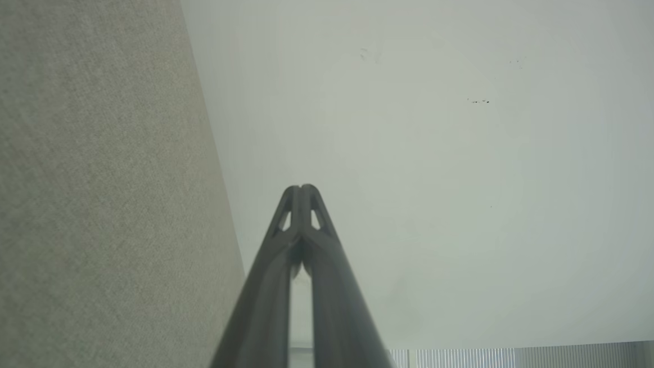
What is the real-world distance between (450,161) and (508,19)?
0.299 meters

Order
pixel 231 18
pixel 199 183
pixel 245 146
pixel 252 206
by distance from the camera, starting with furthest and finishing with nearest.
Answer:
pixel 252 206 > pixel 245 146 > pixel 231 18 > pixel 199 183

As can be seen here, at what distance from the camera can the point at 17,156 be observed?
115 millimetres

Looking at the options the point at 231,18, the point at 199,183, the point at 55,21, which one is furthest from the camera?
the point at 231,18

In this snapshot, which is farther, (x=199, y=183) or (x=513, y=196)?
(x=513, y=196)

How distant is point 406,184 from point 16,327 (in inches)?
26.44

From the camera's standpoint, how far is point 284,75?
0.519 m

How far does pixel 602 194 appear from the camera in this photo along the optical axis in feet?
2.420

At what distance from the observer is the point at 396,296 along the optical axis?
967 mm

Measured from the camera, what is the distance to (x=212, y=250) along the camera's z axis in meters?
0.348

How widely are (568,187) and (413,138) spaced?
460mm

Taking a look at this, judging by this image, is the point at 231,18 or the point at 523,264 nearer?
the point at 231,18

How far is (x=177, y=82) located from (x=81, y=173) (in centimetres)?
14.8

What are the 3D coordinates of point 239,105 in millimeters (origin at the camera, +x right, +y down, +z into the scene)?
(-177, -160, 547)

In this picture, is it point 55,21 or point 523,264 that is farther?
point 523,264

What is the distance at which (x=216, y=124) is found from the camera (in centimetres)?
56.6

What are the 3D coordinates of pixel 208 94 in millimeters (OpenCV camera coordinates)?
(-234, -178, 528)

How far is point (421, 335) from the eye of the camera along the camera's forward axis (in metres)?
1.088

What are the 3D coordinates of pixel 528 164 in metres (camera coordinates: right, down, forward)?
(0.485, -0.047, 0.673)

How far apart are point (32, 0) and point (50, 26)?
0.013 meters

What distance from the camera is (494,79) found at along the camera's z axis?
1.807 ft

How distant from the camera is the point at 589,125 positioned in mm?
619

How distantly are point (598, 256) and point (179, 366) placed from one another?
1.138m
